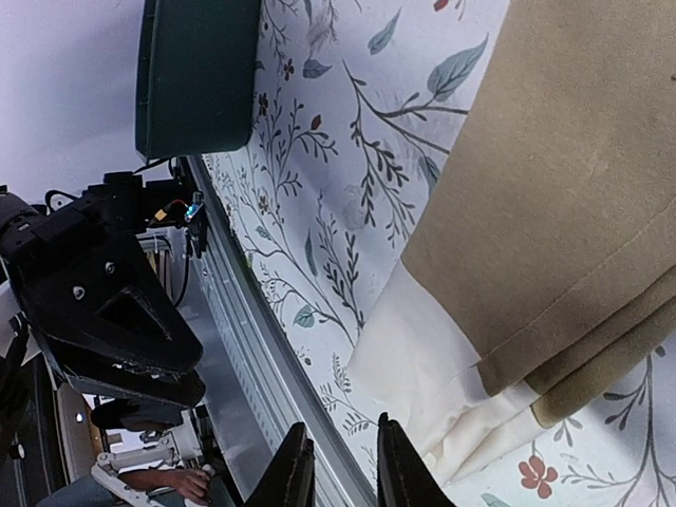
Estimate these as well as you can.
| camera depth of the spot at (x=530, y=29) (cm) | 7.9 |
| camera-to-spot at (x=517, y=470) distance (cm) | 10.9 |
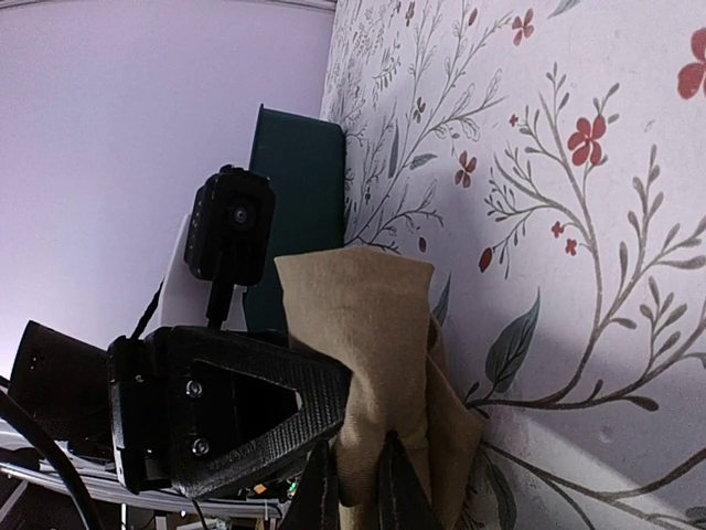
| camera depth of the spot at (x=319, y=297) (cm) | 10.1 |
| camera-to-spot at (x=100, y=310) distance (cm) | 56.6 |
